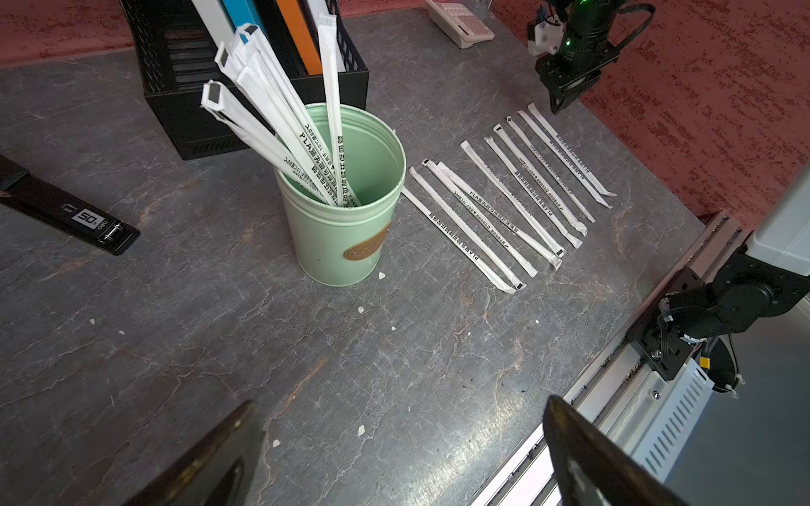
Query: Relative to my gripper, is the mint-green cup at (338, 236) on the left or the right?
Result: Left.
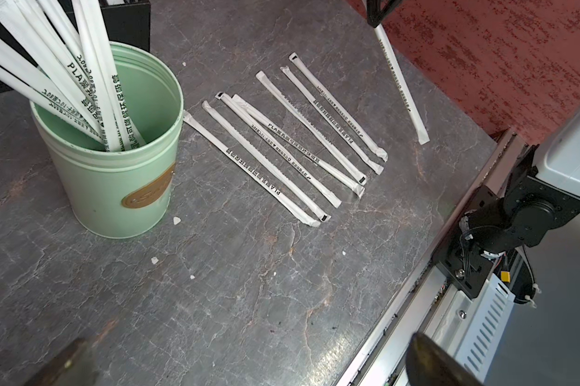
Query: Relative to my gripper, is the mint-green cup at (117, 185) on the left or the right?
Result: Left.
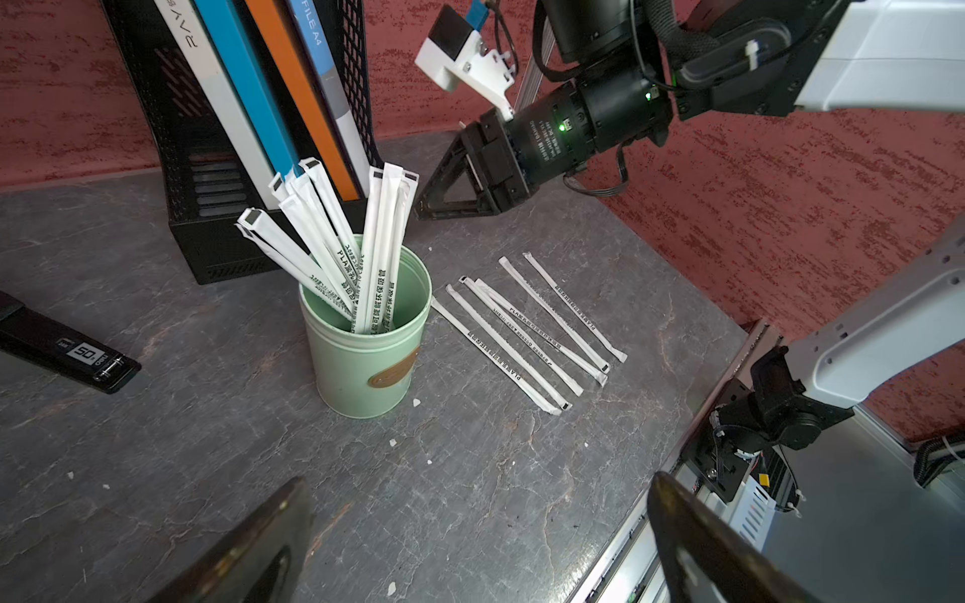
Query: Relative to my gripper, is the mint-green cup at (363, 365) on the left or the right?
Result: Left.
